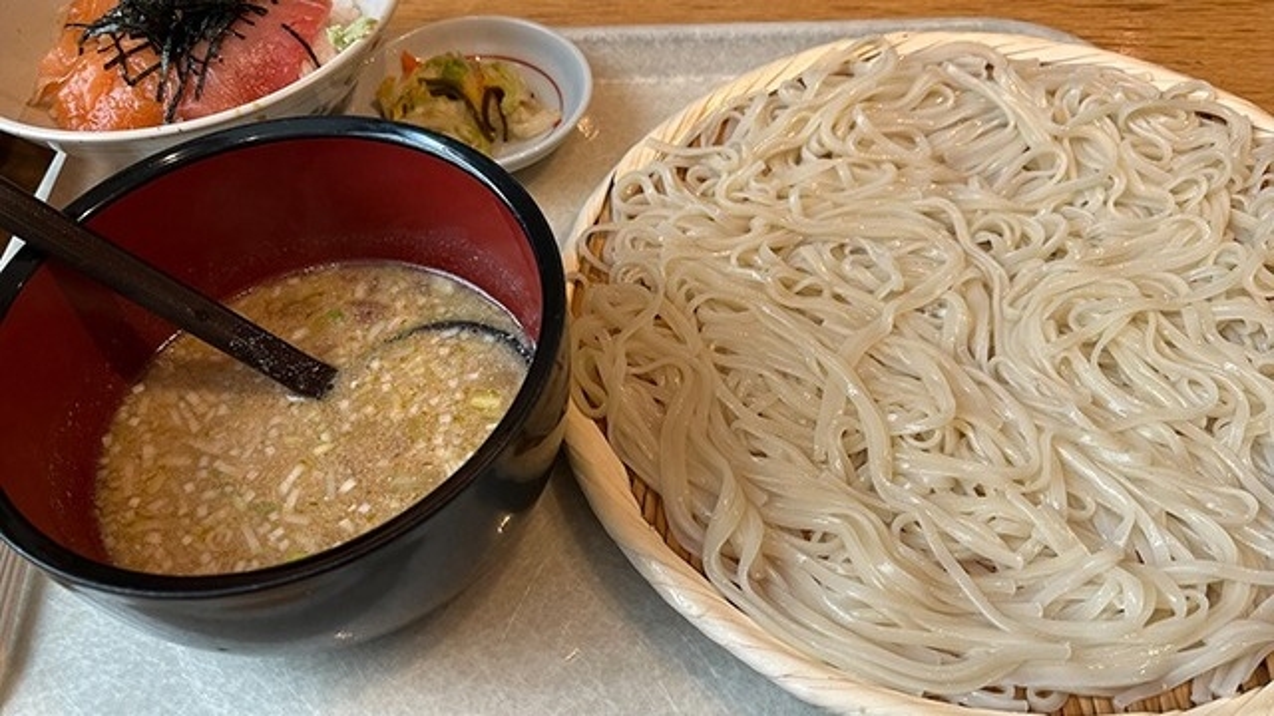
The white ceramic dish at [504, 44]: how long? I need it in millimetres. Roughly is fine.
78 mm
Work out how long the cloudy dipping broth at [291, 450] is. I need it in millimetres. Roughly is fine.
124 mm
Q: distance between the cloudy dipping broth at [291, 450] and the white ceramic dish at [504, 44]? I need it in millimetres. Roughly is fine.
204 mm
